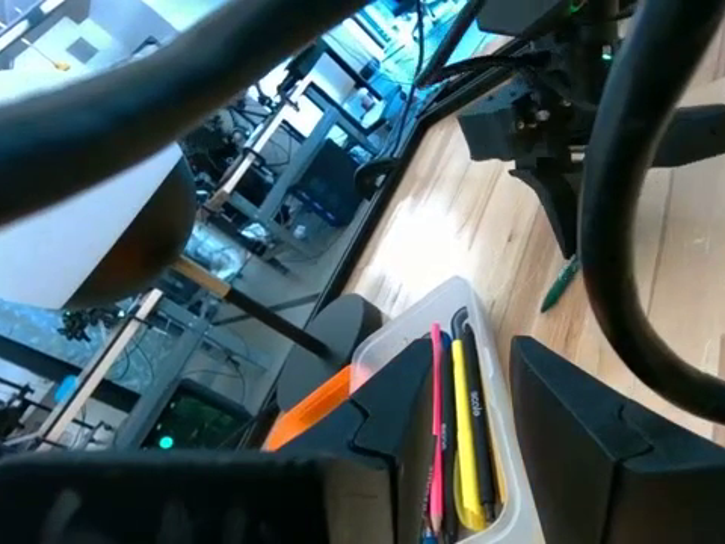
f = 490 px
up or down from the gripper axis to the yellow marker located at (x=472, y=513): Down.
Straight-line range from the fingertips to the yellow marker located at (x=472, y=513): 0.214 metres.
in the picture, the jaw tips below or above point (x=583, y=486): Above.
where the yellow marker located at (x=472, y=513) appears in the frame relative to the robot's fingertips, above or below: Below.
